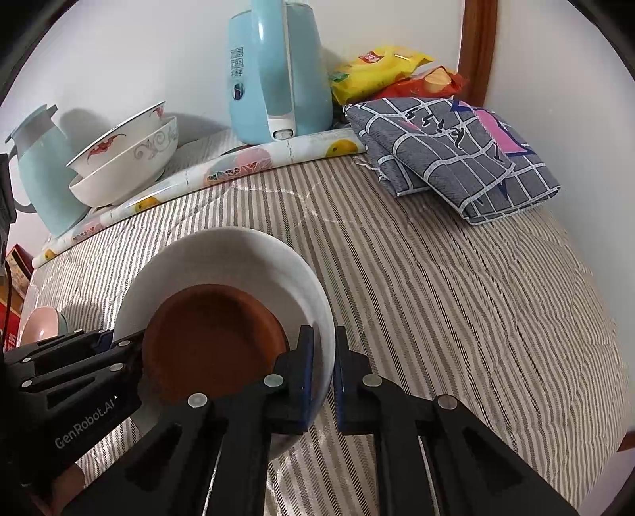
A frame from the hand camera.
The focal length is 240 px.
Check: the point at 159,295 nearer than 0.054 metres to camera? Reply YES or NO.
NO
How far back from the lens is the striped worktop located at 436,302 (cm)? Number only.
16.8
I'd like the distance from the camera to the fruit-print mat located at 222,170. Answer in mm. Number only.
241
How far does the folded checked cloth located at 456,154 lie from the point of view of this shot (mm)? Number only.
204
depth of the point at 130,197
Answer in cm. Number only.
23.6
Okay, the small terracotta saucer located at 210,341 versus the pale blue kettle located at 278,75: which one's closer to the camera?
small terracotta saucer
